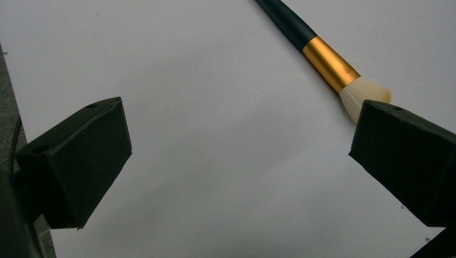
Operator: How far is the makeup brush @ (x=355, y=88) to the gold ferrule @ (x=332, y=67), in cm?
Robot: Looks like 2.4 cm.
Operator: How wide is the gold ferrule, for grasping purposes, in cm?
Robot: Roughly 1.9 cm.
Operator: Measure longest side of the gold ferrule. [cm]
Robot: Estimated 4.5 cm.
